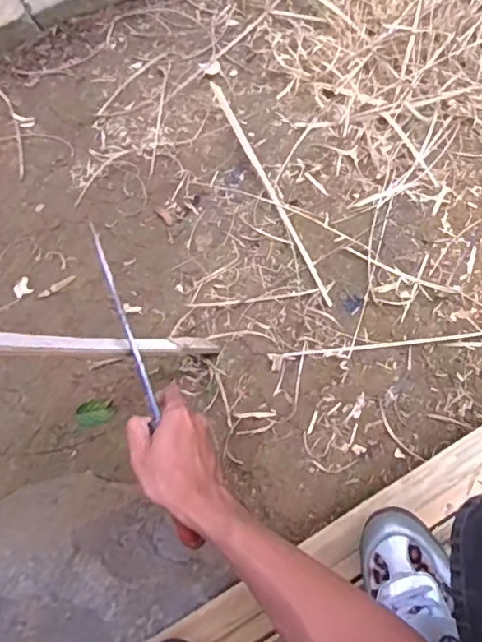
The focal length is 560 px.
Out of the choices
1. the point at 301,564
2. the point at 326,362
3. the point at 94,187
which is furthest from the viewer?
the point at 94,187

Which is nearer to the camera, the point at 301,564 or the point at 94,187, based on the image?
the point at 301,564

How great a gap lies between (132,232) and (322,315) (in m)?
0.363

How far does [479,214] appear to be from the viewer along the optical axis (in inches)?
35.96

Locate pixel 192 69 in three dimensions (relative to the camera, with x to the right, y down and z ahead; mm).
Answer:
(-90, -484, 1036)

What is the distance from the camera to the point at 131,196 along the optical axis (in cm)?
101.5

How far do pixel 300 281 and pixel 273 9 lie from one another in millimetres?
550

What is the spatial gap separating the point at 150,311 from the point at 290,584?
23.04 inches

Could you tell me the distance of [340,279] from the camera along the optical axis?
937 millimetres

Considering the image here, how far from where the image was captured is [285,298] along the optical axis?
94.4 cm

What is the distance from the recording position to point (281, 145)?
3.245 ft

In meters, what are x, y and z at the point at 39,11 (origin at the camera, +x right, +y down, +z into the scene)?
(-0.362, -0.573, 1.028)

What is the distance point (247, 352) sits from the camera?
93.7cm

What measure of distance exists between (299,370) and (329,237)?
0.764 ft

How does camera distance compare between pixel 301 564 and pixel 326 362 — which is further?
pixel 326 362

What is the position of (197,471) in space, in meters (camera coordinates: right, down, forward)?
(-0.034, 0.136, 0.561)

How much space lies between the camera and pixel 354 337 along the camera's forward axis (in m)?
0.919

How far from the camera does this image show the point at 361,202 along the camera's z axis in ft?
3.106

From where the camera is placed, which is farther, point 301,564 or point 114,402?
point 114,402

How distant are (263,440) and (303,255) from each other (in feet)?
1.010

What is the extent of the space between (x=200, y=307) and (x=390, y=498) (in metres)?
0.440

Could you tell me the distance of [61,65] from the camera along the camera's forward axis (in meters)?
1.073

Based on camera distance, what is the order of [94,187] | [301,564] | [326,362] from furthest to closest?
[94,187] > [326,362] > [301,564]
